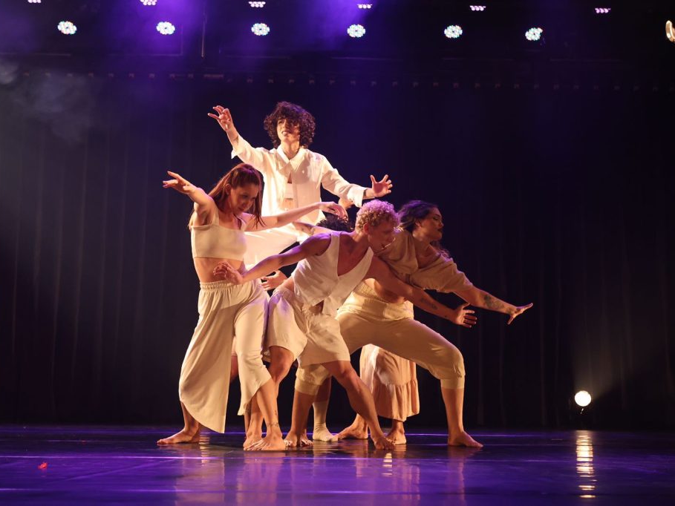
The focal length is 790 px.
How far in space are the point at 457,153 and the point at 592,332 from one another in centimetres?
195

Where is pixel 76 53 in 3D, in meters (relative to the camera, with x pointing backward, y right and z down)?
(-6.44, -2.13, -1.63)

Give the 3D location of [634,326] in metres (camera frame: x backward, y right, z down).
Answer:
(-6.97, 2.60, 0.65)

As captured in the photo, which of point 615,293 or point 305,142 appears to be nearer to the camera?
point 305,142

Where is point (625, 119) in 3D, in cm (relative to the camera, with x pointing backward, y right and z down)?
(-701, 254, -118)

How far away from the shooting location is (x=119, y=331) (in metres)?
6.74

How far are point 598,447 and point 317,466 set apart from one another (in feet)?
6.37

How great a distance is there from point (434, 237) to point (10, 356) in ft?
13.8

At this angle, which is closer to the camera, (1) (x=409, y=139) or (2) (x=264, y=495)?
(2) (x=264, y=495)

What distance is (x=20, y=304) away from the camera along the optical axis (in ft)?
22.0

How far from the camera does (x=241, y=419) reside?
6747 mm

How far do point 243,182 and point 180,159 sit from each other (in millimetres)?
3300

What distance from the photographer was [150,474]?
2517 millimetres

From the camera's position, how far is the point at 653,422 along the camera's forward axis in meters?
6.75

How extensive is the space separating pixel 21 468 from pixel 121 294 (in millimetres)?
4199

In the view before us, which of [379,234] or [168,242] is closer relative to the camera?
[379,234]

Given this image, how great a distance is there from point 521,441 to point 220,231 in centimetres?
213

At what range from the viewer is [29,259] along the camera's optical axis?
6759 millimetres

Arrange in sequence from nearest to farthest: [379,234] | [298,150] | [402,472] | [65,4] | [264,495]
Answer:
[264,495], [402,472], [379,234], [298,150], [65,4]

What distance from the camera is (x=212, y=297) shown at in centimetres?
380

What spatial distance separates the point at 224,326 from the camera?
12.5ft

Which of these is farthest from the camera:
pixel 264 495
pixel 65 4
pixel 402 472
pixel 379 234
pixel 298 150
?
pixel 65 4

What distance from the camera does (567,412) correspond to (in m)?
6.72
